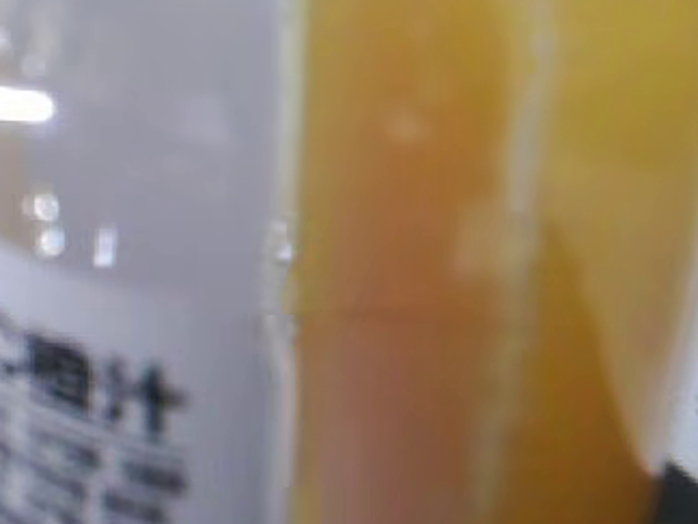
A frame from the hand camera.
Can you tell how far the surface at x=582, y=438 is from the camera?
10.2 centimetres

What depth would a depth sensor at the camera report for the surface at x=602, y=445?
10.2 centimetres

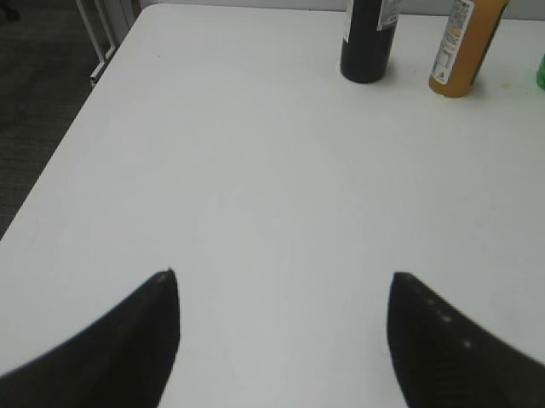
Can you tell how far the surface at x=117, y=131 is from the camera?
47.5 centimetres

What depth would a depth sensor at the camera report for the surface at x=465, y=143?
45.9 centimetres

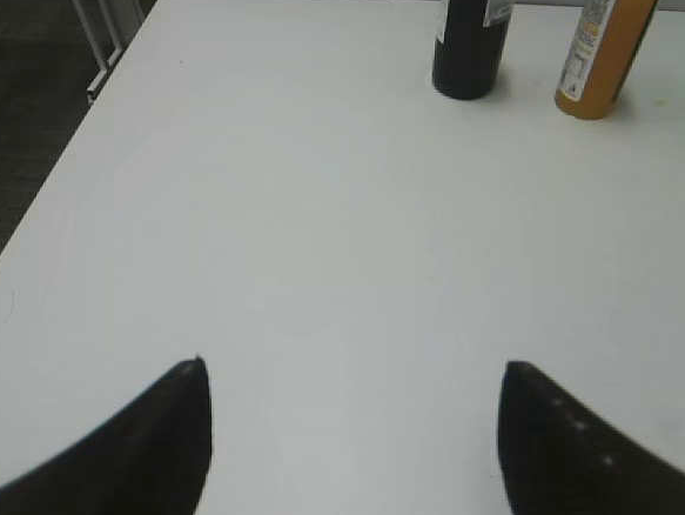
Can you tell how far the surface at x=490, y=402 is from the camera?
34.1 centimetres

What depth would a depth sensor at the camera report for the surface at x=577, y=269?
40.3 centimetres

